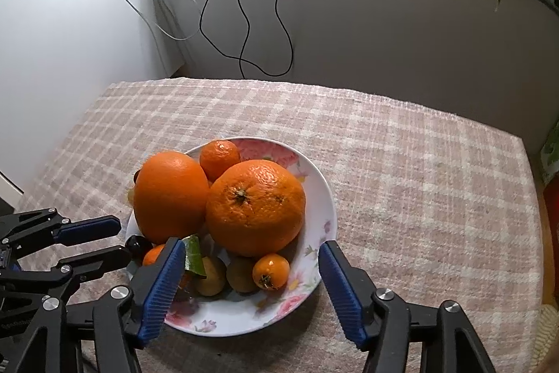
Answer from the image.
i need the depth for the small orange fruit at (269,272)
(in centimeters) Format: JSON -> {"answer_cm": 15.0}
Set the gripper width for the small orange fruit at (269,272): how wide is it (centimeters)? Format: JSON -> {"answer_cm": 2.3}
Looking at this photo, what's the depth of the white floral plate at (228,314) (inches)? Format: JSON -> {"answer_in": 6.1}
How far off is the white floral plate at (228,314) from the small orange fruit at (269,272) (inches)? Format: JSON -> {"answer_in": 1.7}
